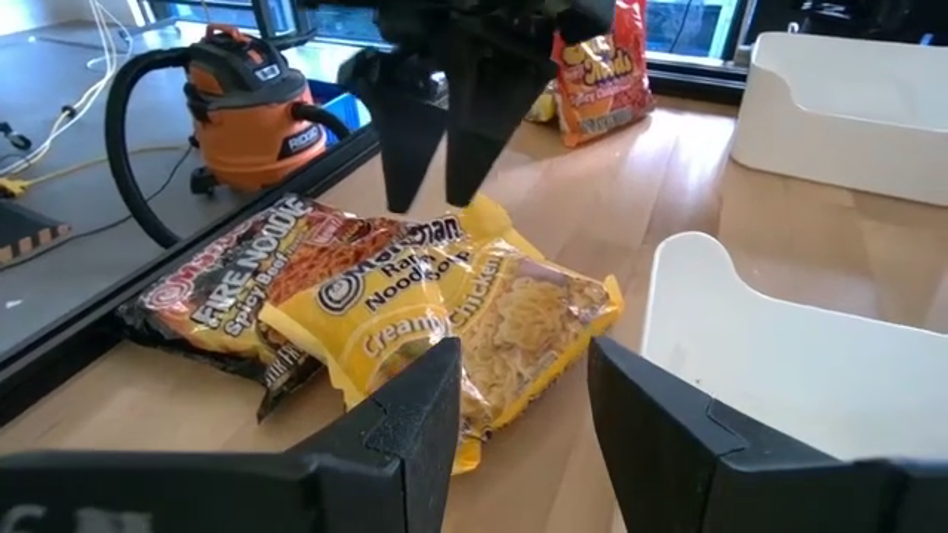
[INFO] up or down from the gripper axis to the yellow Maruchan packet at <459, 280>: Down.
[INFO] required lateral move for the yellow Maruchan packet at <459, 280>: Left.
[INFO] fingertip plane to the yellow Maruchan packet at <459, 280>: 4.6 inches.
